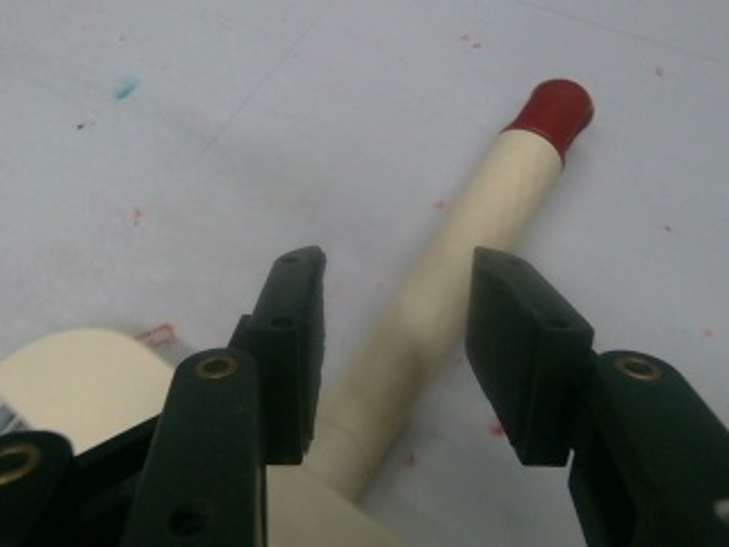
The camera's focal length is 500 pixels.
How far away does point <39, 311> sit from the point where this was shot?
0.150 m
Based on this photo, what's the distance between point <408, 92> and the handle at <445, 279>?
0.088 m
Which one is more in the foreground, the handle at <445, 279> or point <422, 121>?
the handle at <445, 279>
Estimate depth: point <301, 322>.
0.080 m
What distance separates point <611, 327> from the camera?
0.148 m
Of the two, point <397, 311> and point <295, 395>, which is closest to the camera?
point <295, 395>
